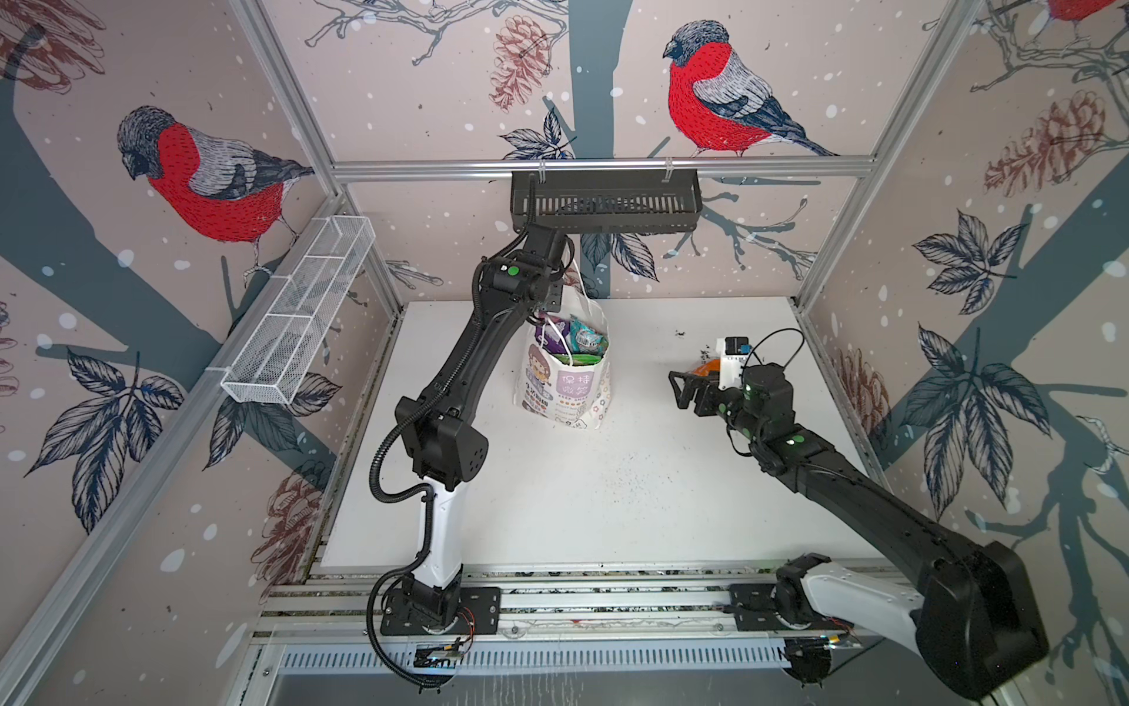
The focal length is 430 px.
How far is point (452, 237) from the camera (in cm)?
111.0
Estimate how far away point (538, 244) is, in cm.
65.5
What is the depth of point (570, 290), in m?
0.916
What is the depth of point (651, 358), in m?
1.093
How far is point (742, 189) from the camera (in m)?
1.012
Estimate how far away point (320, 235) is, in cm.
86.9
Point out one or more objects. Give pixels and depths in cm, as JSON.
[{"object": "white printed paper bag", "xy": [575, 396], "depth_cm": 84.5}]
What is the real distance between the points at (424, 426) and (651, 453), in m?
0.531
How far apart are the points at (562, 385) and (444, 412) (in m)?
0.332
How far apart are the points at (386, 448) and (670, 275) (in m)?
0.932
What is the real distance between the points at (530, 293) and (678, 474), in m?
0.544
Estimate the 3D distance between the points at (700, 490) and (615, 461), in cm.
18.5
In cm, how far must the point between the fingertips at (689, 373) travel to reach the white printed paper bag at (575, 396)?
22.6
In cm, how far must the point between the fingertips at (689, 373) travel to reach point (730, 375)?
11.1
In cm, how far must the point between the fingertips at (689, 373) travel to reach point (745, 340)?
14.3
